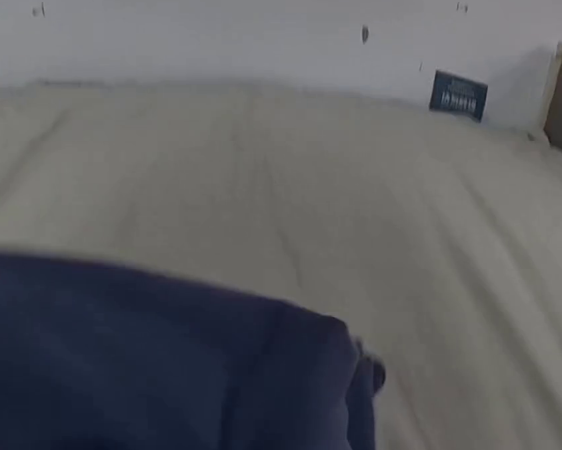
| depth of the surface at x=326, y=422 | 120 mm |
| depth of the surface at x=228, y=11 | 988 mm |
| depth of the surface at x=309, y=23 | 1005 mm |
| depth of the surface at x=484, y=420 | 151 mm |
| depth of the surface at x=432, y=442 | 140 mm |
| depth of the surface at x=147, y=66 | 1058 mm |
